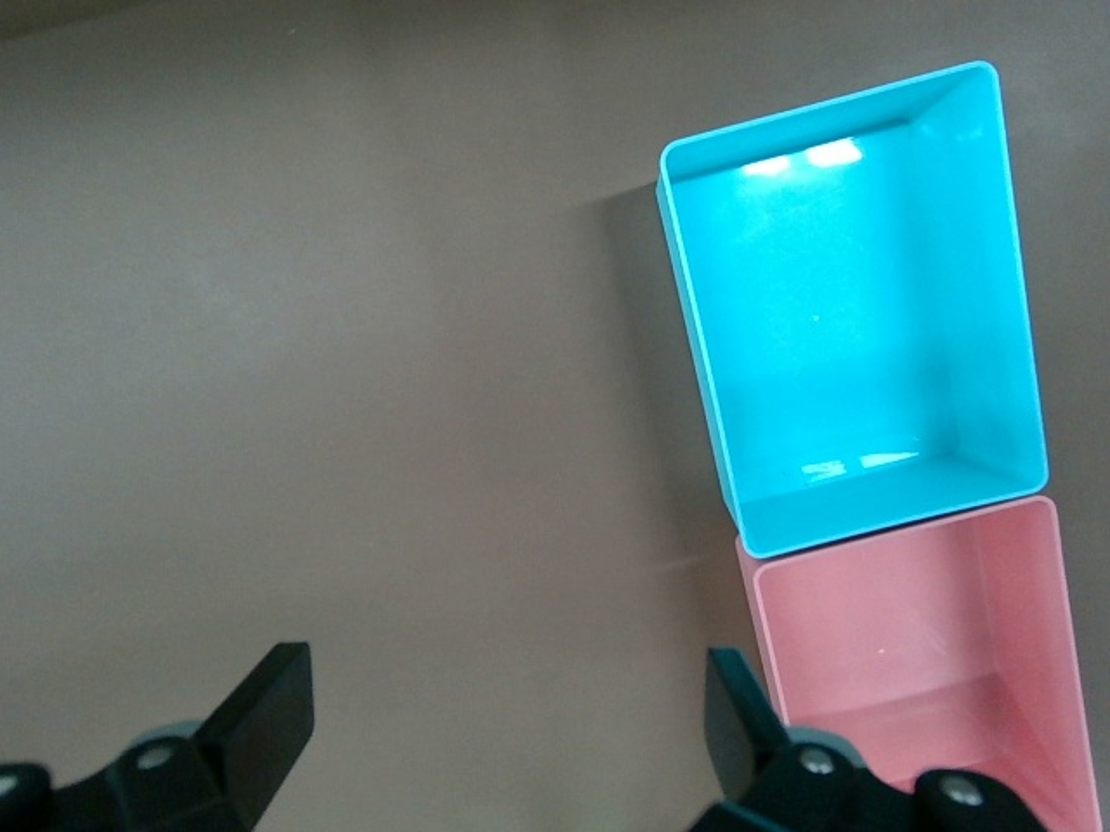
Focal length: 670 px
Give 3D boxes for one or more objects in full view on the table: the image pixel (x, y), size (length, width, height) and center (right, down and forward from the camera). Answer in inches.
1. blue plastic bin: [848, 269], [12.8, 9.9, 3.6], [9.0, -3.0, 21.4] in

